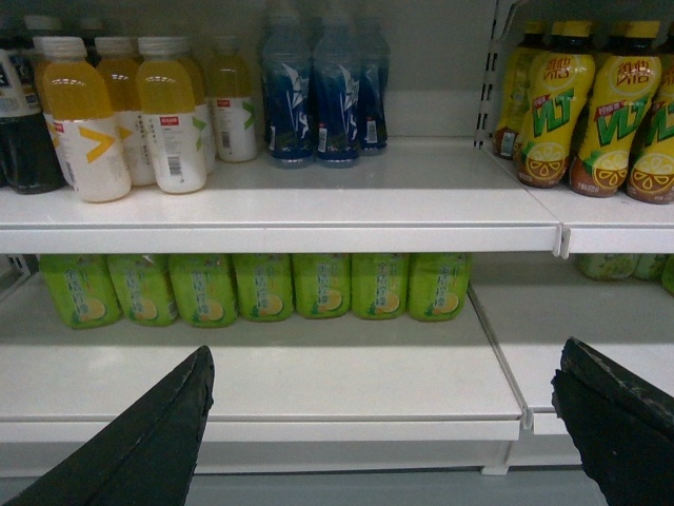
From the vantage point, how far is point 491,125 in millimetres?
767

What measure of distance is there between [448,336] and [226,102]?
515 mm

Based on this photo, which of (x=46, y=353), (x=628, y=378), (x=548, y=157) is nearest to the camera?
(x=628, y=378)

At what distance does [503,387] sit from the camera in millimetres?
622

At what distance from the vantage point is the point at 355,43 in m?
0.603

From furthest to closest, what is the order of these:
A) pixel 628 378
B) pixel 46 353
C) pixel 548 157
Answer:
pixel 46 353 > pixel 548 157 > pixel 628 378

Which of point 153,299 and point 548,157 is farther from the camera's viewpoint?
point 153,299

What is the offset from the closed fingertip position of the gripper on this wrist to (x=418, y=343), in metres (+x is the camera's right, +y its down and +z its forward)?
(0.114, 0.113, 0.597)

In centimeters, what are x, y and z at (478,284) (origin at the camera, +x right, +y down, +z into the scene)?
(26.6, 4.5, 83.3)

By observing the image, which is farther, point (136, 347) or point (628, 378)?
point (136, 347)

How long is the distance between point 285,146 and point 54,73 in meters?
0.296

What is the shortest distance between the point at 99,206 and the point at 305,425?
1.283 feet

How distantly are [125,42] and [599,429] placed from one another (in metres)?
0.605

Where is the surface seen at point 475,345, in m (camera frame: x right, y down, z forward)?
(0.217, 0.139, 0.696)

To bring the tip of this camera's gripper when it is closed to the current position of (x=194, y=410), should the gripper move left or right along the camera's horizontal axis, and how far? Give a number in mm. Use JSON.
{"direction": "left", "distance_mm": 40}

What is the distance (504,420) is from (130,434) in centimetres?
60.7

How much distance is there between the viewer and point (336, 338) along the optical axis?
27.77 inches

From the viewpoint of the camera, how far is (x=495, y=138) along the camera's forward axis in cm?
70.9

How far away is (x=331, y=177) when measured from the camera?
620 mm

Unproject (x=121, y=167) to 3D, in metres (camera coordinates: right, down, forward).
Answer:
(-0.280, -0.118, 0.526)

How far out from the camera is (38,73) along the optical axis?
50.7 centimetres

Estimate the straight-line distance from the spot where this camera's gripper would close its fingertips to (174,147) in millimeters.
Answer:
500

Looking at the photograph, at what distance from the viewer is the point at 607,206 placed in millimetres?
534

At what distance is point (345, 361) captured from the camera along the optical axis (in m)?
0.663

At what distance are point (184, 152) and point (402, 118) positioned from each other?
404 millimetres

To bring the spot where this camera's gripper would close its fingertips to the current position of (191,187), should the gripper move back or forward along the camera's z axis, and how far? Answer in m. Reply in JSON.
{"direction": "forward", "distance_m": 0.450}
